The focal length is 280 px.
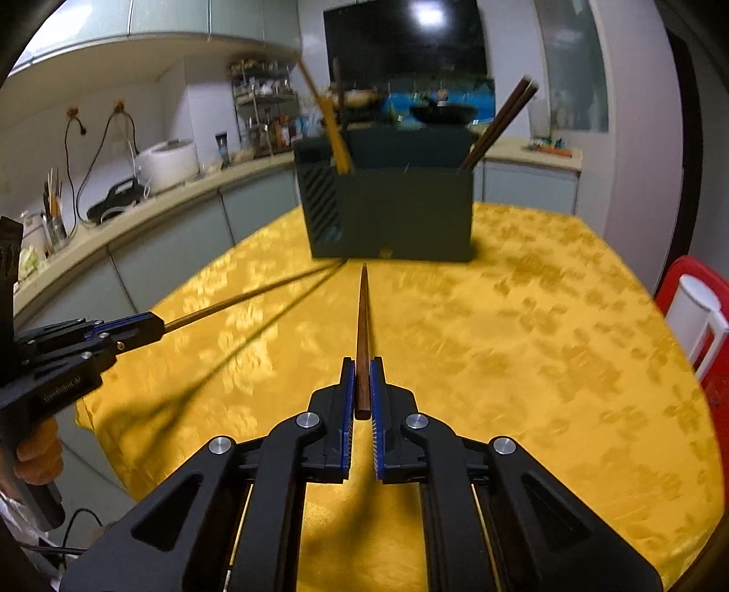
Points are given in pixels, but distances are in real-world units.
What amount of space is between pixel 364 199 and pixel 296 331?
16.9cm

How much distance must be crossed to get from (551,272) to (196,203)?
0.897 m

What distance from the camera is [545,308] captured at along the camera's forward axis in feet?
0.786

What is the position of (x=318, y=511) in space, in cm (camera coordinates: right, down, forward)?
(-2.3, 11.4, 11.8)

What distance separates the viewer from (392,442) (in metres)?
0.072

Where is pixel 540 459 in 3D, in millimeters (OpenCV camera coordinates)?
(107, 96, 123)

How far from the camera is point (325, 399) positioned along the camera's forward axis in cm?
9.2

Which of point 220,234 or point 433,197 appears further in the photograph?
point 220,234

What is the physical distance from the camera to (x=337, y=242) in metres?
0.355

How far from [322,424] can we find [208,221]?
0.898 meters

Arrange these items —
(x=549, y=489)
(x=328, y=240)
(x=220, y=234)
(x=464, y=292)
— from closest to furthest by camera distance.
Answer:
(x=549, y=489), (x=464, y=292), (x=328, y=240), (x=220, y=234)

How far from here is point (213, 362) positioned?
22.3 cm

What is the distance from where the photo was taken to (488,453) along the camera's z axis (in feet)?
0.209

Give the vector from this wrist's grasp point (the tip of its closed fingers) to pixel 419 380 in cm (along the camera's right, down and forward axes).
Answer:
(4.0, 2.2, 6.2)

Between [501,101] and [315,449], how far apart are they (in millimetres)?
1662

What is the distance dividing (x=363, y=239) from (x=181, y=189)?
2.327ft

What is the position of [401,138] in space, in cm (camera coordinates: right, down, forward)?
(4.8, -19.4, 29.7)

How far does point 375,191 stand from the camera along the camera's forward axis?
302 millimetres

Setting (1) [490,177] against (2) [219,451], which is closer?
(2) [219,451]

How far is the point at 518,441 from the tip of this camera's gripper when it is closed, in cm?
10.9

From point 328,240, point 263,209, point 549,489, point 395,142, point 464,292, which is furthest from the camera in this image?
point 263,209

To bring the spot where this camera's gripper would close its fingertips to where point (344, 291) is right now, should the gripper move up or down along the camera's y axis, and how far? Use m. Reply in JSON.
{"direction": "up", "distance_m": 0.045}

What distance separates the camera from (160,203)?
1.926ft

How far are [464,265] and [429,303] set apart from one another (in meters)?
0.094

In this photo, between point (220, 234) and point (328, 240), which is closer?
point (328, 240)

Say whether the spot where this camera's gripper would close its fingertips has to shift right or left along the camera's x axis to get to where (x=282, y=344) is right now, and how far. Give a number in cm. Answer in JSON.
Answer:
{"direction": "left", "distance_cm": 7.1}

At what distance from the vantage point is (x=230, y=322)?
0.272 meters
